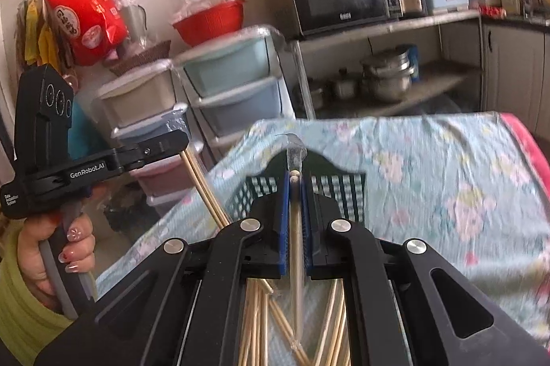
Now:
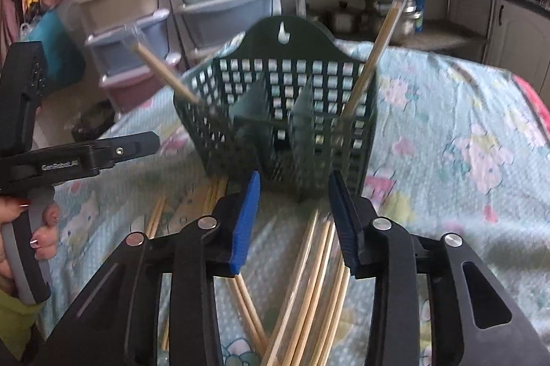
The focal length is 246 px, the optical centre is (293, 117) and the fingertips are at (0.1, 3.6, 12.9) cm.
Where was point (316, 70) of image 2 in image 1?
[323, 182]
